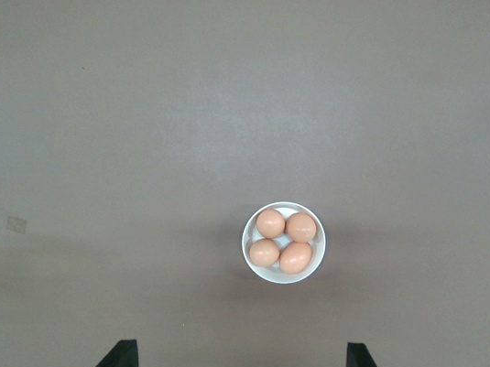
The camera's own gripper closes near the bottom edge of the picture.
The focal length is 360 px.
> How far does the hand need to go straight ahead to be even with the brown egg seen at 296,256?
33.5 cm
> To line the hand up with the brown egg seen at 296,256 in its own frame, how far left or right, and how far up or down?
5.2 cm to the right and 2.9 cm down
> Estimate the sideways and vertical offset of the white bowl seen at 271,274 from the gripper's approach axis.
1.8 cm to the right and 5.8 cm down
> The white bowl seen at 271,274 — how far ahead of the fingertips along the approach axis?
34.7 cm
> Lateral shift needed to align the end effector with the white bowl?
1.8 cm to the right
